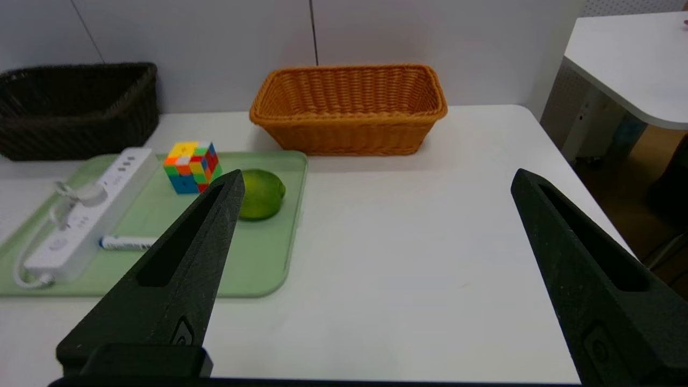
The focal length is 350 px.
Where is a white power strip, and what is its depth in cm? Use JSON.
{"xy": [58, 259], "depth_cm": 39.2}
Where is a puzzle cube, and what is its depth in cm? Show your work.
Location: (190, 164)
Edge pixels: (166, 174), (217, 158)
Size in pixels = √((217 - 166)² + (174 - 158)²) = 53 px
Real size ≈ 7.3 cm
Depth = focal length × real size / size in pixels = 350 × 7.3 / 53 = 48.2 cm
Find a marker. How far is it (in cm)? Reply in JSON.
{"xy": [113, 242], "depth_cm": 42.9}
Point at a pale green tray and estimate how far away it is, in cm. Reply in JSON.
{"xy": [256, 266], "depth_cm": 40.9}
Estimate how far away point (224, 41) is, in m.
0.609
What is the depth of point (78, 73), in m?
0.645
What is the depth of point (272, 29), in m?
0.589
